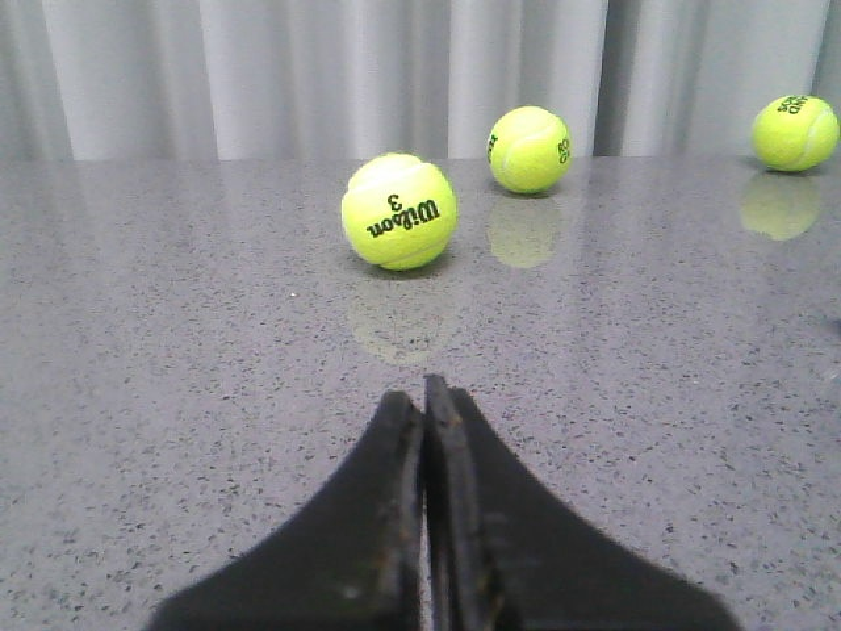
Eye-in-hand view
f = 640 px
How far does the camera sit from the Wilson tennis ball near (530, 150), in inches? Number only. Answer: 19.6
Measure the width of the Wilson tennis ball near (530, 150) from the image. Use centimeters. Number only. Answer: 6.5
